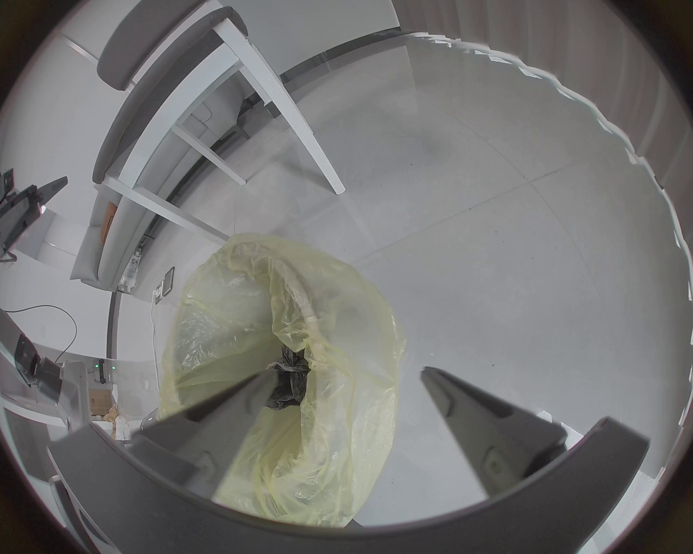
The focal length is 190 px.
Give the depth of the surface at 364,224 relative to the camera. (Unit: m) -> 0.403 m
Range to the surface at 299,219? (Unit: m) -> 0.485 m
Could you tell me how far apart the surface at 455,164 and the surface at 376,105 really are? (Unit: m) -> 0.431 m
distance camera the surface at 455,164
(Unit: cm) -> 35.9 cm
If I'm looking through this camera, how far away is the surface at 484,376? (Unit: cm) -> 24.0 cm
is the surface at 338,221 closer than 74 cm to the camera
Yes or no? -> Yes
